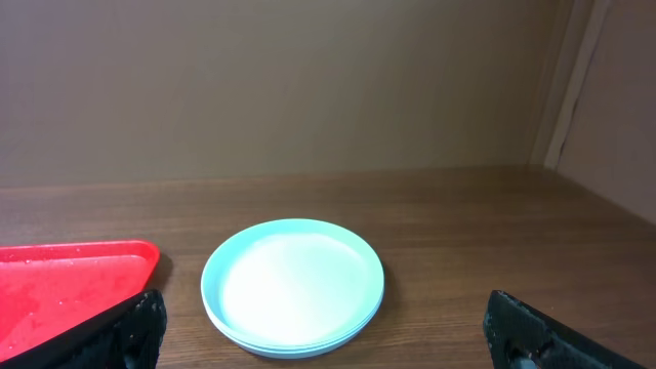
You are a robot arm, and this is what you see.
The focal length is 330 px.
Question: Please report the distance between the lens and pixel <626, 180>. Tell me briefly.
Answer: The z-distance from the camera to pixel <626, 180> is 50.5 centimetres.

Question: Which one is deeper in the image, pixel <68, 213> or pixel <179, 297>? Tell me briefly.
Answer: For pixel <179, 297> versus pixel <68, 213>, the deeper object is pixel <68, 213>.

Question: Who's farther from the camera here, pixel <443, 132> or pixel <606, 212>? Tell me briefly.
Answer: Of pixel <443, 132> and pixel <606, 212>, the one with the larger depth is pixel <443, 132>.

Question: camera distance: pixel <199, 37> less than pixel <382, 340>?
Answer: no

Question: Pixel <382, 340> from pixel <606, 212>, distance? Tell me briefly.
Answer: In the real scene, pixel <382, 340> and pixel <606, 212> are separated by 43.2 centimetres, point to point.

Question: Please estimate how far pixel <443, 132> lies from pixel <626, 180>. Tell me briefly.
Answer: Pixel <443, 132> and pixel <626, 180> are 28.2 centimetres apart.

